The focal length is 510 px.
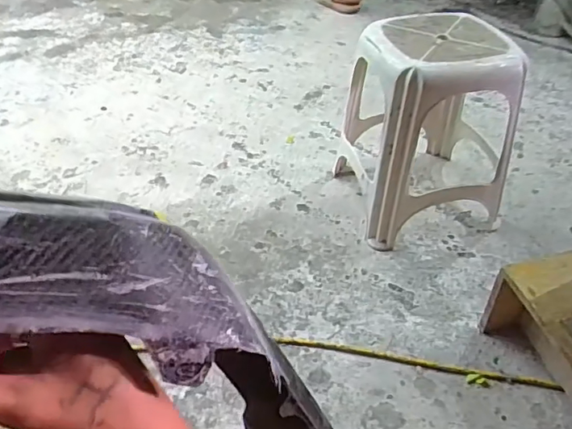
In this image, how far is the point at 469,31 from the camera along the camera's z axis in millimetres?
1181

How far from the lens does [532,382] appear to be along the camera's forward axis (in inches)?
39.46

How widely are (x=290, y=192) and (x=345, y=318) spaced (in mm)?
457

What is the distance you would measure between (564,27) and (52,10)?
2454 millimetres

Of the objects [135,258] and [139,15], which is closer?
[135,258]

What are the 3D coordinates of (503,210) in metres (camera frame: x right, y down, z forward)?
(0.608, -0.010, 1.431)

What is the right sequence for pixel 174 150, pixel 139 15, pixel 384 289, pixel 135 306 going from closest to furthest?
1. pixel 135 306
2. pixel 384 289
3. pixel 174 150
4. pixel 139 15

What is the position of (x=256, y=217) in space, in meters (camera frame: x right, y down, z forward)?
(-0.077, 0.007, 1.368)

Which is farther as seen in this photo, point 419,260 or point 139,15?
point 139,15

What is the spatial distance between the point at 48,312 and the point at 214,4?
8.766ft

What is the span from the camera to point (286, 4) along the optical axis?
262.1cm

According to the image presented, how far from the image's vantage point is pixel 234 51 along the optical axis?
2187mm

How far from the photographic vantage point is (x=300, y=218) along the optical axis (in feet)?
4.474

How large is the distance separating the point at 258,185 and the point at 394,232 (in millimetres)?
433

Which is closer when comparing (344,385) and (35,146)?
(344,385)

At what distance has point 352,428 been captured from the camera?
0.919 metres

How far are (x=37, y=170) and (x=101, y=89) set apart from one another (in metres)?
0.526

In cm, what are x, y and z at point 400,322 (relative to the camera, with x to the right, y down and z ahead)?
(24.7, 23.2, 110.7)

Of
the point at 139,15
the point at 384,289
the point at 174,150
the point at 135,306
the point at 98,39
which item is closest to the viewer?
the point at 135,306

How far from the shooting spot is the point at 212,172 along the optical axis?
1.522m

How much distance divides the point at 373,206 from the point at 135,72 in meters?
1.233

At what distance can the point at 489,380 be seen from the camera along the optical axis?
3.314ft

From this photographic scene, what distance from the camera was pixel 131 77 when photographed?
6.569ft
